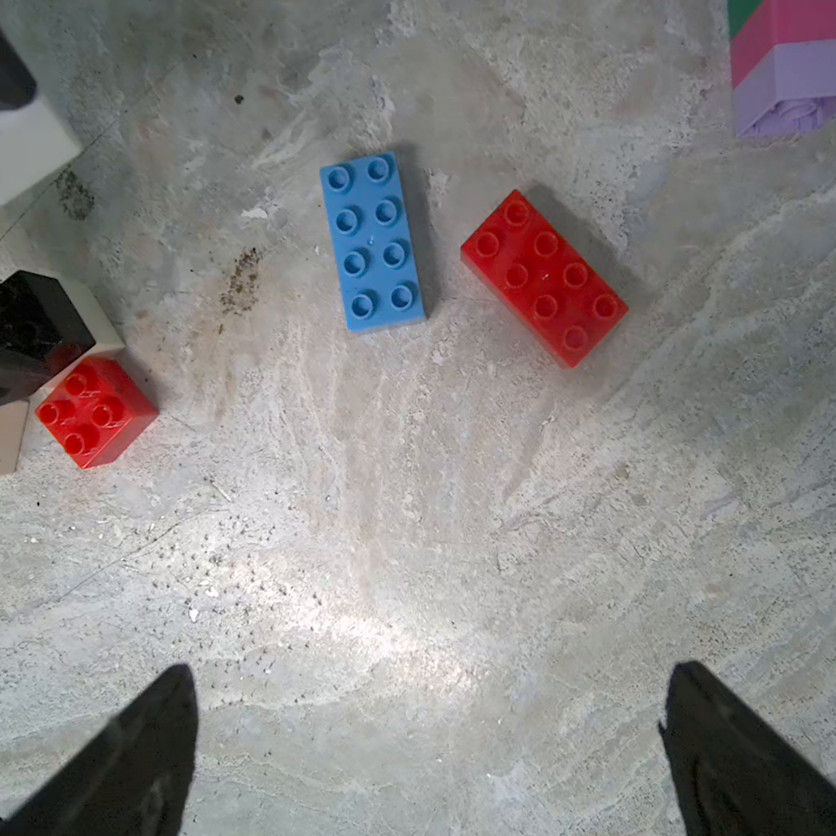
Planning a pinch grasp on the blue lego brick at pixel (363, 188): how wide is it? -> 3.1 centimeters
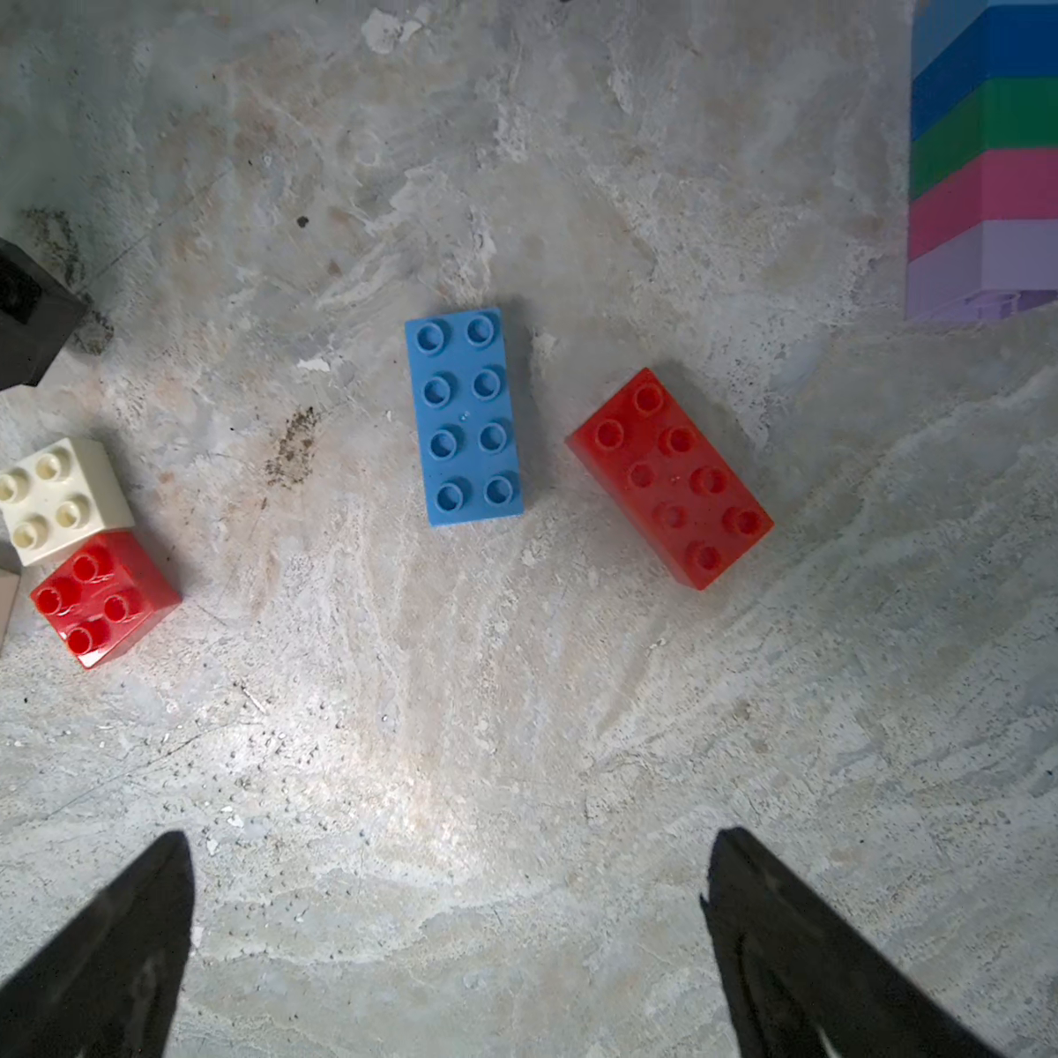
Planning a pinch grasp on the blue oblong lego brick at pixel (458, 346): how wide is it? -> 3.1 centimeters
